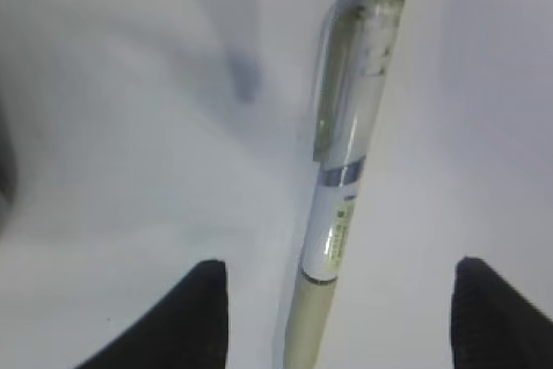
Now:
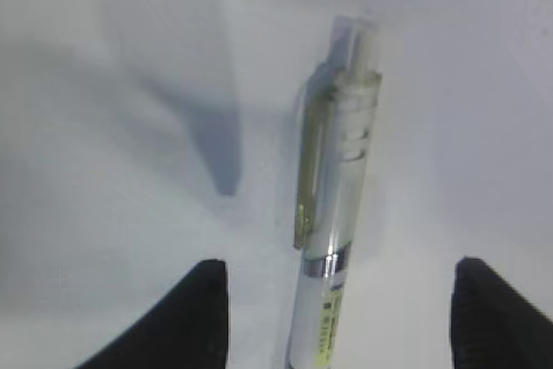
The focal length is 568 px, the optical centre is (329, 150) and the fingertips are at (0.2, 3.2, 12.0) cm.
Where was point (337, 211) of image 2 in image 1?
[356, 123]
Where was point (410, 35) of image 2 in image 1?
out of view
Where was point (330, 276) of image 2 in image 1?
[345, 186]
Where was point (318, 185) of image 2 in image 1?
[339, 100]
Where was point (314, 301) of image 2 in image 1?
[329, 208]
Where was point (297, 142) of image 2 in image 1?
[322, 64]
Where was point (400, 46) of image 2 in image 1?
out of view
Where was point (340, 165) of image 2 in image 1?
[361, 79]
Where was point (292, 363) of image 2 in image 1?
[305, 268]
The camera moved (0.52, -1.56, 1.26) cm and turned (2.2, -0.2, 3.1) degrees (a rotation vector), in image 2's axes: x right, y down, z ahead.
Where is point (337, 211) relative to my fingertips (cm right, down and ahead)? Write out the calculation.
Match in image 1: (356, 123)
Lens distortion: small
Corrected for the turn = (356, 123) rotated by (-2.2, 0.2, -3.1) degrees = (357, 143)
Parallax in y = 143 - 211 = -68 px
Pixels from centre = 143 - 150 = -7 px
Depth = (focal length * move down - pixels from centre * move ahead) / parallax = (568 * (-1.56) - (-7) * 1.26) / (-68) = (-886.08 - (-8.82)) / (-68) = -877.26 / (-68) = 12.9 cm
Right of the camera = (x - centre x) * depth / focal length = (337 - 329) * 12.9 / 568 = 0.2 cm
Down from the camera = (y - centre y) * depth / focal length = (211 - 150) * 12.9 / 568 = 1.4 cm
From the fingertips = (right, down, depth) - fingertips = (0.2, 1.4, 12.9) - (0.2, 3.2, 12.0) = (0.0, -1.8, 0.9) cm
If I closed now, would that point be between the fingertips? maybe
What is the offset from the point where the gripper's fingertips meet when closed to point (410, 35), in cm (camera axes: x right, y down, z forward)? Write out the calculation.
Match in image 1: out of view, so can't triangulate
Depth by eye ≈ 12.7 cm
Right of the camera = (x - centre x) * depth / focal length = (410 - 329) * 12.7 / 568 = 1.8 cm
Down from the camera = (y - centre y) * depth / focal length = (35 - 150) * 12.7 / 568 = -2.6 cm
From the fingertips = (right, down, depth) - fingertips = (1.8, -2.6, 12.7) - (0.2, 3.2, 12.0) = (1.6, -5.8, 0.7) cm
If I closed now, would that point be between the fingertips? no
